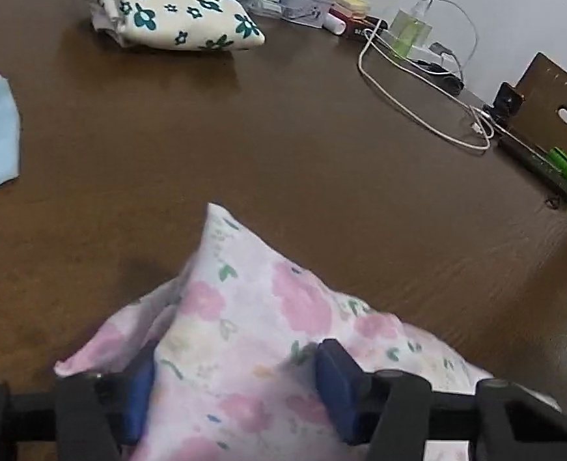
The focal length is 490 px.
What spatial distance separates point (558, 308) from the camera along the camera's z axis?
367 millimetres

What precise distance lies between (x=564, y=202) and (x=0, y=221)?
0.71m

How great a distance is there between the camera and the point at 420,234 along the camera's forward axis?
1.152ft

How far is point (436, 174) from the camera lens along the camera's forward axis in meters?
0.47

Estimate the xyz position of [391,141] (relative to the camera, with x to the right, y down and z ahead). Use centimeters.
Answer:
(11.0, -9.0, 48.0)

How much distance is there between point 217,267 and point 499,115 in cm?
91.8

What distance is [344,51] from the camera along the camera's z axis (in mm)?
727

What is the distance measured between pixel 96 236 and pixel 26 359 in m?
0.08

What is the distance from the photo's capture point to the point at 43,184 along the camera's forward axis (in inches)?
8.84

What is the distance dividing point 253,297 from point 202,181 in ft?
0.46

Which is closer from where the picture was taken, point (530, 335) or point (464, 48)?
point (530, 335)

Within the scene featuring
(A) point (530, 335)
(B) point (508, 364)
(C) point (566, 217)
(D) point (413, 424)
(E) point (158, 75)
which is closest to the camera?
(D) point (413, 424)

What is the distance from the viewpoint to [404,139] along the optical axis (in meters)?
0.51

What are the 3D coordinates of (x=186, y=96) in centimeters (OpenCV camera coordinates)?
(-7.5, -10.6, 36.8)

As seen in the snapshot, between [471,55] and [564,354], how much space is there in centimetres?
127.0

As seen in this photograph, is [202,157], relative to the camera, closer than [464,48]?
Yes

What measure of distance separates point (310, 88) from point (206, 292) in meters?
0.40

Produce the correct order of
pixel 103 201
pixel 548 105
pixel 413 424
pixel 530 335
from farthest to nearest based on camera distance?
pixel 548 105 > pixel 530 335 > pixel 103 201 > pixel 413 424

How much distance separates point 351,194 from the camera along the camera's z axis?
1.154 feet

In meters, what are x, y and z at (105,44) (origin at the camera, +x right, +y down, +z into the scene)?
(-0.156, -0.168, 0.391)

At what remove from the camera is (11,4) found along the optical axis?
0.39m

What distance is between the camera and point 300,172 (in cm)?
34.4

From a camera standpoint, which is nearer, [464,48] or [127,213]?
[127,213]
